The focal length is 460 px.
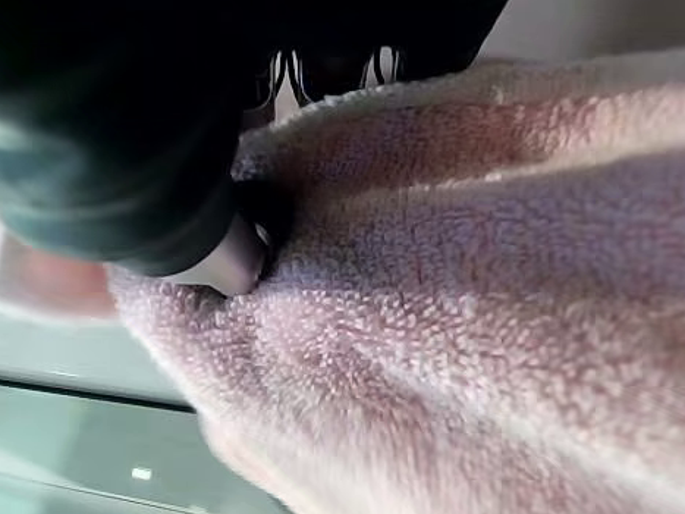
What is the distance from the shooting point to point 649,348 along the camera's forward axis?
9.8 centimetres

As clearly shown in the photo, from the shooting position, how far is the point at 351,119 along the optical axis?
0.096 metres

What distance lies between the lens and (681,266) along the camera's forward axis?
3.91 inches

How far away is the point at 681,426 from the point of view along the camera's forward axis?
96 millimetres

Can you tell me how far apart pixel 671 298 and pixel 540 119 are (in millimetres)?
44

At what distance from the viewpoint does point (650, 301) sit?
0.099 metres

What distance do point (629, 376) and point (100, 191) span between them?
103 mm

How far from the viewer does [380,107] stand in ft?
0.312

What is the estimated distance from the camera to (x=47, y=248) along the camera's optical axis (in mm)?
78

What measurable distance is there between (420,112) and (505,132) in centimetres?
1.9

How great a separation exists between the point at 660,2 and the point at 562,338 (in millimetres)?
131

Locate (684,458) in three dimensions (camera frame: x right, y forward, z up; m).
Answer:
(0.067, 0.097, -0.040)

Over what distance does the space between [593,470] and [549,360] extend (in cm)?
2.6

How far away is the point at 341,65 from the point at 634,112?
0.200ft

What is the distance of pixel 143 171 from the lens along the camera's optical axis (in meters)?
0.067

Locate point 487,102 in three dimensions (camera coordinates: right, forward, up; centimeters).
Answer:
(2.9, 10.0, 3.1)

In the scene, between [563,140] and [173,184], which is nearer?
[173,184]

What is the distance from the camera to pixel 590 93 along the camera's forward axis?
105mm

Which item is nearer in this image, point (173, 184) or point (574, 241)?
point (173, 184)

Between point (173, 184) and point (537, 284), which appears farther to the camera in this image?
point (537, 284)

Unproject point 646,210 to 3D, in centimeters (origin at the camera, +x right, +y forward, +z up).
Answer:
(6.0, 10.1, 0.9)
